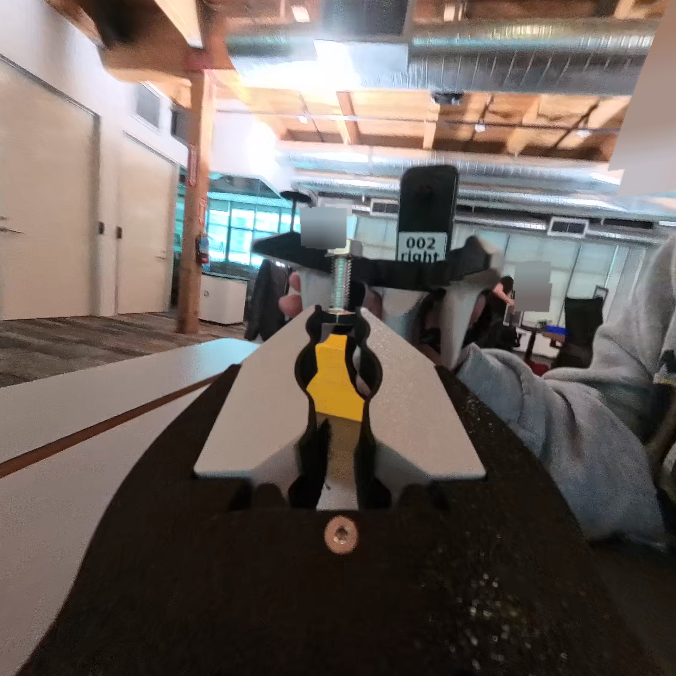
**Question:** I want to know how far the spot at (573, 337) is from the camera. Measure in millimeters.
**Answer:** 2320 millimeters

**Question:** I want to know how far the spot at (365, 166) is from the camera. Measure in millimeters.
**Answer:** 4511 millimeters

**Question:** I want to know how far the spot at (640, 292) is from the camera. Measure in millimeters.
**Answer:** 287 millimeters

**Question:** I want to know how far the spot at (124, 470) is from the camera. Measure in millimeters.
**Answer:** 243 millimeters

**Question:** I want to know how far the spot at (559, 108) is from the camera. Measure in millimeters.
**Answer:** 3456 millimeters

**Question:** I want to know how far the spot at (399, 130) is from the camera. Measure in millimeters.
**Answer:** 4536 millimeters

